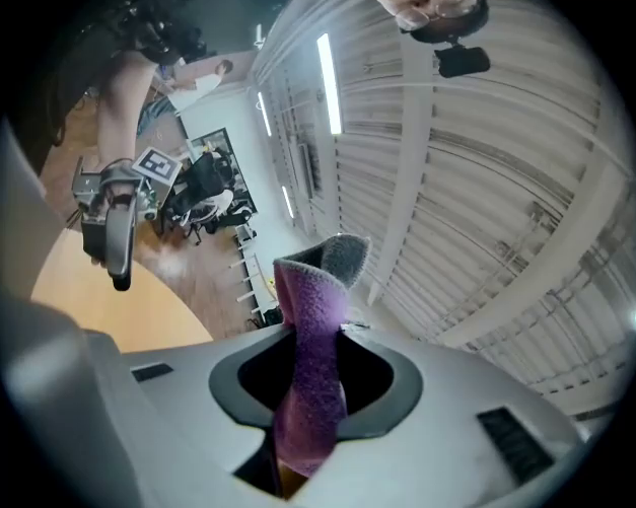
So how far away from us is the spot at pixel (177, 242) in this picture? 1.67 m
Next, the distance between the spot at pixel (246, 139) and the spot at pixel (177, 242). 3.85 m
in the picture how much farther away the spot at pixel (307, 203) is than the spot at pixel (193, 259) 2.85 m
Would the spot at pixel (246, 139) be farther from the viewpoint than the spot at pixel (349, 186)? yes
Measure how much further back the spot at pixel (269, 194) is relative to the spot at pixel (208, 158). 3.85 m
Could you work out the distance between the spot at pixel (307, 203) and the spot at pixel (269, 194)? 1.49 m
